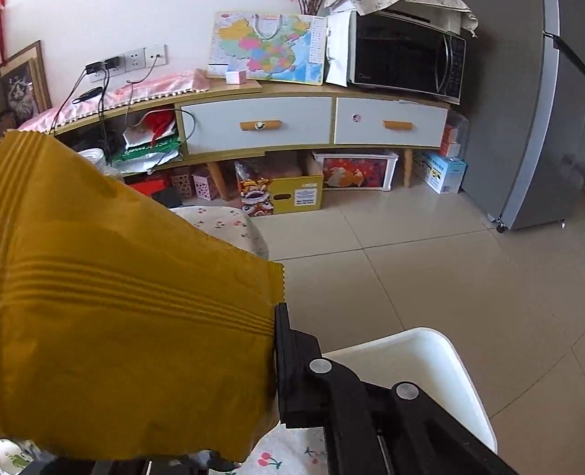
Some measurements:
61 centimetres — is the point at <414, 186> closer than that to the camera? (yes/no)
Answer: no
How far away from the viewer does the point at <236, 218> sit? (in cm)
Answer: Roughly 39.8 centimetres.
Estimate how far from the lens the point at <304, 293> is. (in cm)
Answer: Maybe 69.1 centimetres.
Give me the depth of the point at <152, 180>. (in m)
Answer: The point at <152, 180> sits about 0.894 metres away.
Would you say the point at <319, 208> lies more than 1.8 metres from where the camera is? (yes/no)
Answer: no
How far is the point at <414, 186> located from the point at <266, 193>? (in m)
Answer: Somewhere around 0.675 metres.
